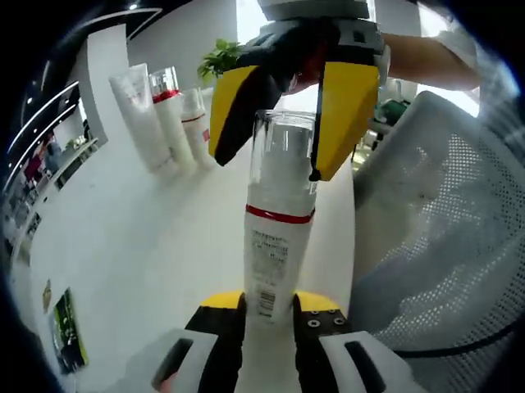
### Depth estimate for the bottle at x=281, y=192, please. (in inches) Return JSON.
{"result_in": 3}

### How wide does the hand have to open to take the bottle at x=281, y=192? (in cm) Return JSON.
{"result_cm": 3}

